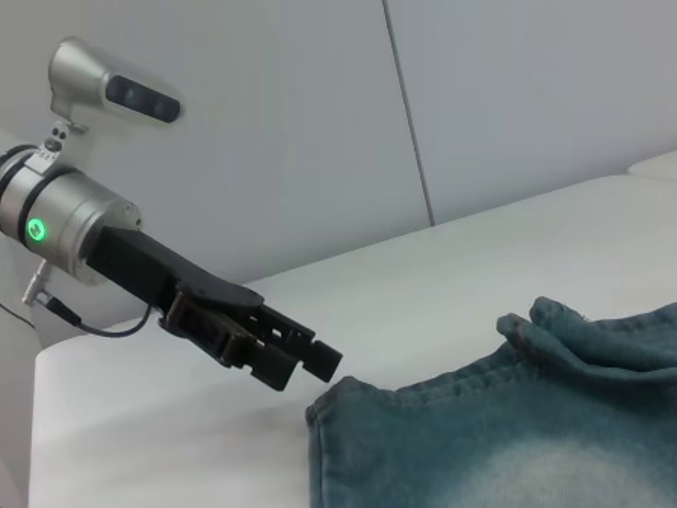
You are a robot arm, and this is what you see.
the spot at pixel (242, 337) vs the spot at pixel (389, 235), which is further away -> the spot at pixel (389, 235)
Is the spot at pixel (142, 130) less than 40 in out from the lens? -> yep
depth of the spot at pixel (398, 132) -> 34.7 in
